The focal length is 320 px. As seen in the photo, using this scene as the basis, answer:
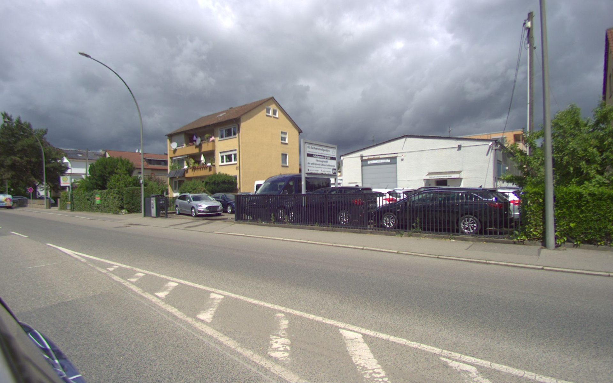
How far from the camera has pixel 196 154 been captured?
129 ft

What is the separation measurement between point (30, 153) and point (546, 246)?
5715 cm

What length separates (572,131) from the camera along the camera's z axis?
7833 mm

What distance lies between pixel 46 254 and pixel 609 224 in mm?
13683

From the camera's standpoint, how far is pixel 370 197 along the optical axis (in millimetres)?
11054

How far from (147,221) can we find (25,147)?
123ft

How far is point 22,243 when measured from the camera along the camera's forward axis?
34.0ft

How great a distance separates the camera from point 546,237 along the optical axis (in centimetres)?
804

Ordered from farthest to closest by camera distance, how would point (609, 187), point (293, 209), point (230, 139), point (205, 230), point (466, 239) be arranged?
point (230, 139)
point (205, 230)
point (293, 209)
point (466, 239)
point (609, 187)

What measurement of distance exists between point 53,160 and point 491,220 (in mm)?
54918

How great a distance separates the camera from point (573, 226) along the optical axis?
7716mm

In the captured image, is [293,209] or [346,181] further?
[346,181]

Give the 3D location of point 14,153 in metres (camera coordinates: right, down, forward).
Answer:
(-41.70, -5.27, 46.23)

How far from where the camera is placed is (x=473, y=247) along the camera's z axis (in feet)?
27.5

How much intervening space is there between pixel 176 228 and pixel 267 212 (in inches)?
177

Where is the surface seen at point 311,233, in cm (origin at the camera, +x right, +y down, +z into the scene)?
(34, 155, 1170)

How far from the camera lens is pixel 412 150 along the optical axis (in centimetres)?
3099

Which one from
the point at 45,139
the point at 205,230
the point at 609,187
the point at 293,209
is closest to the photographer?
the point at 609,187

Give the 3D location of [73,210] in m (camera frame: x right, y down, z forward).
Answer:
(-22.64, 1.94, 31.59)

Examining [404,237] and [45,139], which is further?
[45,139]

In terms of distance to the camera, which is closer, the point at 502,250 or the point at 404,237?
the point at 502,250

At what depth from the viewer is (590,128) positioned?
838cm

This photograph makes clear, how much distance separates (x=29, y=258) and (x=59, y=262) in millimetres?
1254
